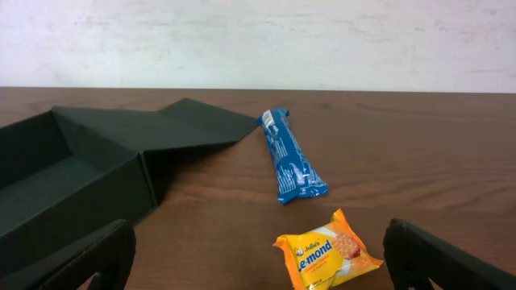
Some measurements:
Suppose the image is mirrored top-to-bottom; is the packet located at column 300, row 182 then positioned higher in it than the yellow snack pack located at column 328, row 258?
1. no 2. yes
1
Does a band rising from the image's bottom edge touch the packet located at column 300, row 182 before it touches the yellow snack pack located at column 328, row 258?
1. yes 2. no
2
